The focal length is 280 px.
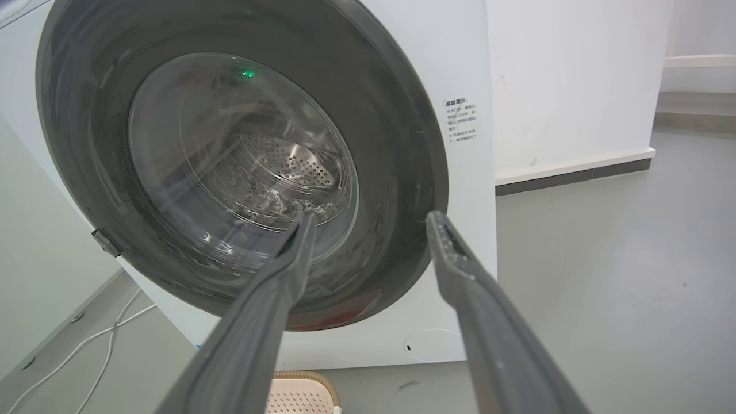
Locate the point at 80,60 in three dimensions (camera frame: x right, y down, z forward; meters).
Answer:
(-0.288, -0.146, 0.269)

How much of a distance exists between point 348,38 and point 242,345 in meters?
0.225

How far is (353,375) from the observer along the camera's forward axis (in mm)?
603

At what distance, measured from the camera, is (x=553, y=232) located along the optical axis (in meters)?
0.795

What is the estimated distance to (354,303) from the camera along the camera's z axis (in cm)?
39.4

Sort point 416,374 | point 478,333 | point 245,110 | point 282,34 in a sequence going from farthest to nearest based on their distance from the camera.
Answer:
1. point 416,374
2. point 245,110
3. point 282,34
4. point 478,333

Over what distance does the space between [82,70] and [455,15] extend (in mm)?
375

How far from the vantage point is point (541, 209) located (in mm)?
887

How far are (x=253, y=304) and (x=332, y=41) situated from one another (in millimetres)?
218

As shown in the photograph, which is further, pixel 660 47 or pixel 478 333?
pixel 660 47

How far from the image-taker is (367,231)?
0.347m

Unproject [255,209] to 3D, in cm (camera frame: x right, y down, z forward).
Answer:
(-17.3, 0.8, 44.2)

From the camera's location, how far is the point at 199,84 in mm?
318

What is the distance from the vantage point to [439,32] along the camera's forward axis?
0.837 ft

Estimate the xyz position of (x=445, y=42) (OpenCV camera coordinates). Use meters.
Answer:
(0.074, -0.150, 0.259)

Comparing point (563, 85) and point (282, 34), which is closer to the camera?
point (282, 34)

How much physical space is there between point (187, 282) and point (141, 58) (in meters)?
0.314

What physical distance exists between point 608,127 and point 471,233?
785mm

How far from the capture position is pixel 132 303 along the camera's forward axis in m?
1.054

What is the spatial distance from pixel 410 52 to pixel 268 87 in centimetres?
16.2

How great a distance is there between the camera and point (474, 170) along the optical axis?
0.322 m

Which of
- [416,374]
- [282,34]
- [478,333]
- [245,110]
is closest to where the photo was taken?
[478,333]
